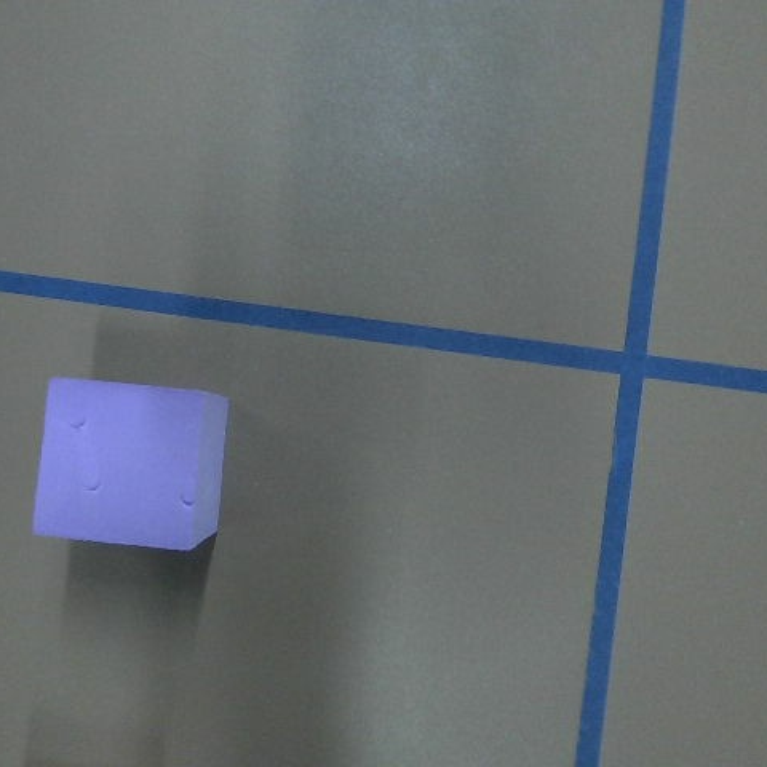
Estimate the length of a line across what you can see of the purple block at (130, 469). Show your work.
Actual size ~ 6.1 cm
Endpoints: (123, 542), (139, 385)
Size in pixels = sqrt((139 - 123)**2 + (542 - 385)**2) = 158 px
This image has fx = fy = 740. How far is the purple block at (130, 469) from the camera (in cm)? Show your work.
Depth = focal length * actual size / size in pixels = 740 * 6.1 / 158 = 28.6 cm
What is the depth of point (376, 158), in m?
0.349
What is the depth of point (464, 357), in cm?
34.1
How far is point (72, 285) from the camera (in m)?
0.353
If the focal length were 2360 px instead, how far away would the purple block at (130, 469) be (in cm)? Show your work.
Depth = focal length * actual size / size in pixels = 2360 * 6.1 / 158 = 91.1 cm
